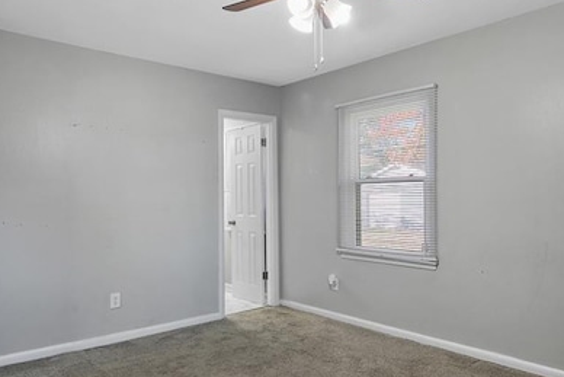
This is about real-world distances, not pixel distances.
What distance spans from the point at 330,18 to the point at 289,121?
2.57 meters

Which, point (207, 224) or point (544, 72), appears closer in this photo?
point (544, 72)

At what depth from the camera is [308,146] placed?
15.4 ft

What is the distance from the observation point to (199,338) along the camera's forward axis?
389 cm

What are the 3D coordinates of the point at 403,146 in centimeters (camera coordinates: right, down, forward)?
(104, -35, 381)

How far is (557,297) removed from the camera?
280 cm

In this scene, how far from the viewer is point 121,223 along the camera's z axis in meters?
3.97

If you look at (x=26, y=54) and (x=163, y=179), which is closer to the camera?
(x=26, y=54)

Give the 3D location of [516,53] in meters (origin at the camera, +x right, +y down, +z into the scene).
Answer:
(1.62, -0.93, 3.05)

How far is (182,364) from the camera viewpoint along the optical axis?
3.29 meters

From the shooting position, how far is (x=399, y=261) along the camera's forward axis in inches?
148

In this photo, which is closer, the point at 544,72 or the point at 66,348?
the point at 544,72

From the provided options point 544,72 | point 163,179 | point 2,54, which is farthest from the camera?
point 163,179

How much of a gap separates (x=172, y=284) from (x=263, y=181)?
4.93ft

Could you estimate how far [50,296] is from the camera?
142 inches

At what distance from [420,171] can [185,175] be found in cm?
215

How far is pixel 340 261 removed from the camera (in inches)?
170

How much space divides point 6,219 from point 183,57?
1.88 metres

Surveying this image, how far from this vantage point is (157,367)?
3251 millimetres

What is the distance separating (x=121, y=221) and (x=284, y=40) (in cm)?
203

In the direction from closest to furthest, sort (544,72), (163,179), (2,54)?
1. (544,72)
2. (2,54)
3. (163,179)

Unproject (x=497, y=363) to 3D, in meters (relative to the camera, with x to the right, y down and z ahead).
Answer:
(1.54, 1.25, 3.08)

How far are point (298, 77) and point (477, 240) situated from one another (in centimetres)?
244
